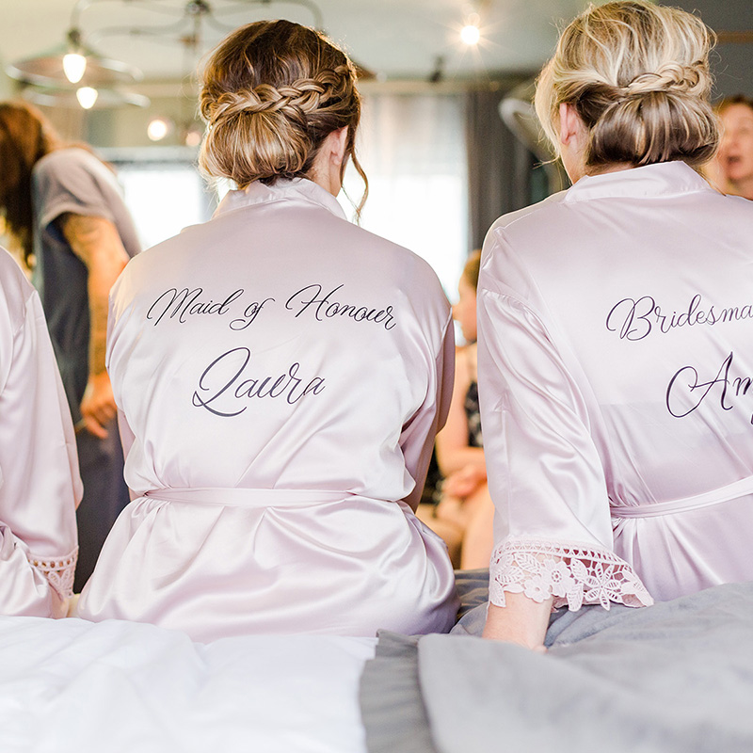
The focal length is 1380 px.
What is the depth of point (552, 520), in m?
1.675
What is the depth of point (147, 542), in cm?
188.4
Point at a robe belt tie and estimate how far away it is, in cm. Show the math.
Pixel: (248, 496)
Opposite edges: (144, 496), (357, 496)
Apparent size = 357 - 144 = 213 px
Physical size: about 28.3 cm
Depth = focal length * physical size / apparent size = 1380 * 28.3 / 213 = 183.4 cm
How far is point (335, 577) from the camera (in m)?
1.793
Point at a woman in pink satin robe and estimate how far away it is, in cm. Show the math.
Pixel: (277, 383)
Opposite edges: (272, 632), (285, 22)
Apparent size = sqrt((285 - 272)^2 + (632 - 22)^2) = 610 px
Physical size: about 82.5 cm
Depth = focal length * physical size / apparent size = 1380 * 82.5 / 610 = 186.6 cm
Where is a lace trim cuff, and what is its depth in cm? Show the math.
Pixel: (563, 575)
Opposite edges: (491, 566), (647, 589)
Apparent size = sqrt((647 - 491)^2 + (589 - 566)^2) = 158 px
Physical size: about 18.9 cm
Depth = focal length * physical size / apparent size = 1380 * 18.9 / 158 = 165.1 cm
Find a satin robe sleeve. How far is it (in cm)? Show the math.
Pixel: (540, 460)
Opposite edges: (493, 231), (578, 606)
Apparent size = sqrt((578 - 493)^2 + (606 - 231)^2) = 385 px
Physical size: about 47.4 cm
Depth = focal length * physical size / apparent size = 1380 * 47.4 / 385 = 169.9 cm
